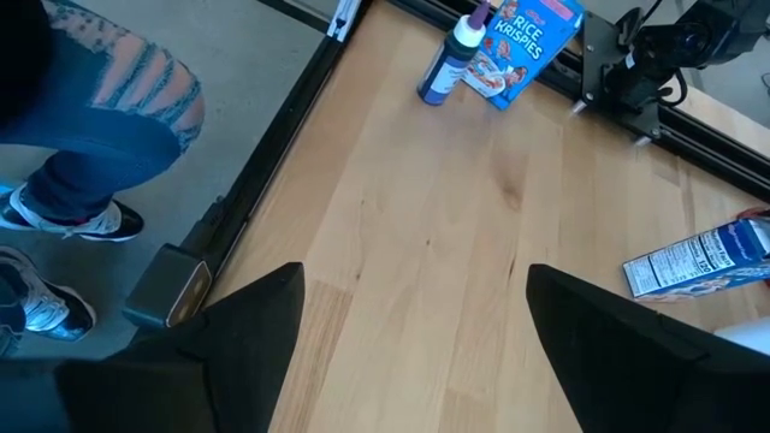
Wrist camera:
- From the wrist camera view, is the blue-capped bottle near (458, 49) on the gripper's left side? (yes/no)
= No
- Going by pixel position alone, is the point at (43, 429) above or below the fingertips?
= Below
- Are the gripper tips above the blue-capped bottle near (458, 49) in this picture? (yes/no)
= No
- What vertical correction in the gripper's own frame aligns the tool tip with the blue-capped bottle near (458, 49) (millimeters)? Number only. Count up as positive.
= 73
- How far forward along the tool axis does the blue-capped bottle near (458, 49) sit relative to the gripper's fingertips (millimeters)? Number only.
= 308
